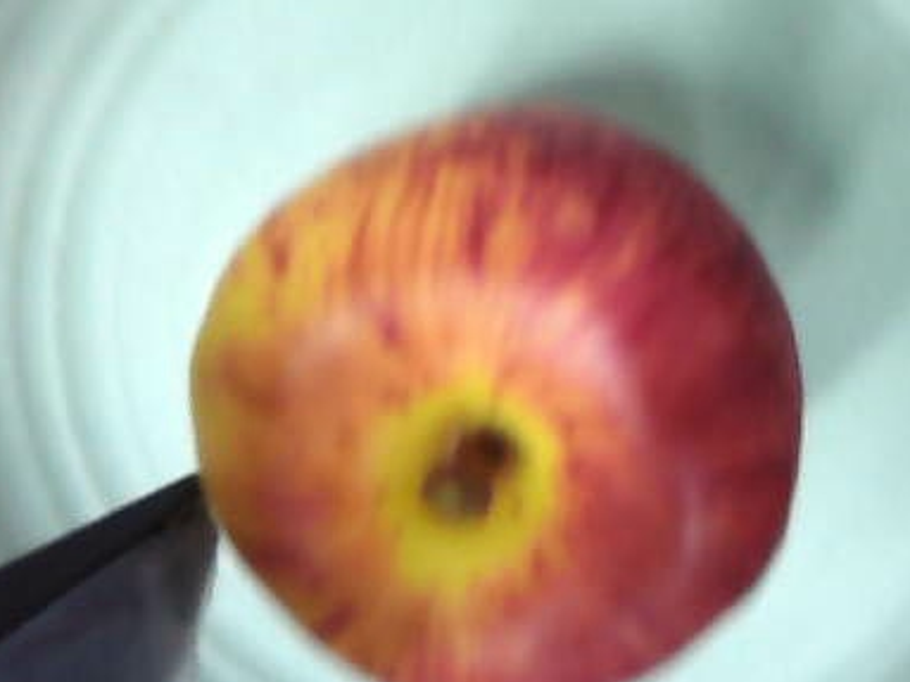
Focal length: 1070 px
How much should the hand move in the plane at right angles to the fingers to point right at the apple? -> 0.9 centimetres left, 2.9 centimetres up.
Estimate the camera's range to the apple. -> Approximately 10.0 centimetres.
